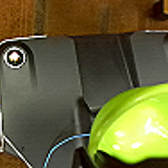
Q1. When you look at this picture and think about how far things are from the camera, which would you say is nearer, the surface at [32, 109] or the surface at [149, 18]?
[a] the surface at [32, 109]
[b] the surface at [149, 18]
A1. [a]

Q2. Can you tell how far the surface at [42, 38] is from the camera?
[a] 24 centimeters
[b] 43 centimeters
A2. [b]

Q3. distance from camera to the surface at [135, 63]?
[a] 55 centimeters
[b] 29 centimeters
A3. [a]

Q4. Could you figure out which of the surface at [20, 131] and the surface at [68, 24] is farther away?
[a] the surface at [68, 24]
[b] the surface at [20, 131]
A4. [a]

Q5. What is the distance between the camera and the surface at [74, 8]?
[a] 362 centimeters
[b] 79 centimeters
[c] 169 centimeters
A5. [b]

